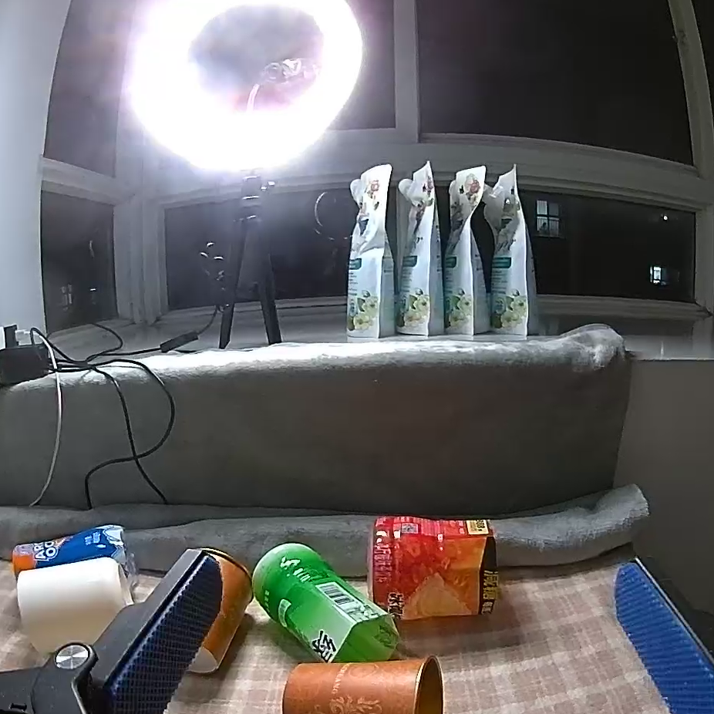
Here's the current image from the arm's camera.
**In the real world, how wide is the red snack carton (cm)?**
9.6 cm

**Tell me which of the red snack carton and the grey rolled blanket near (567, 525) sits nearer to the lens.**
The red snack carton

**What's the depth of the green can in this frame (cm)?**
30.2 cm

